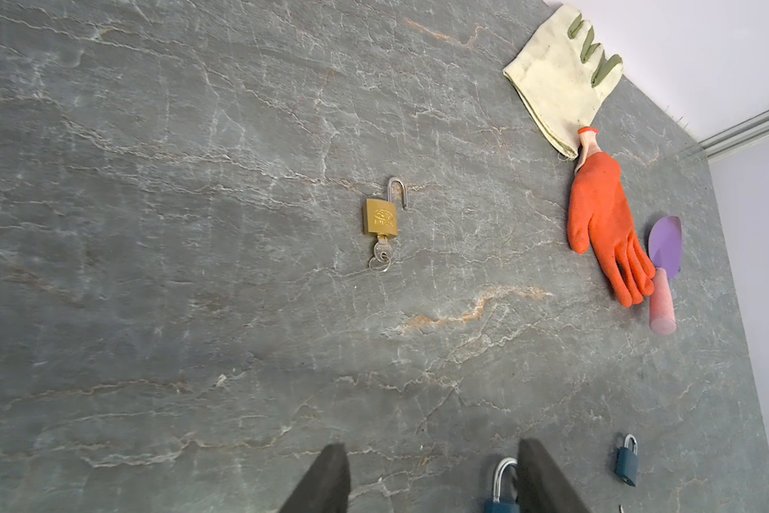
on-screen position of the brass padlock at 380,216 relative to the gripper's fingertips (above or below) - above
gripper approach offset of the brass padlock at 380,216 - 7 inches
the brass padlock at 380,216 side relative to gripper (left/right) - left
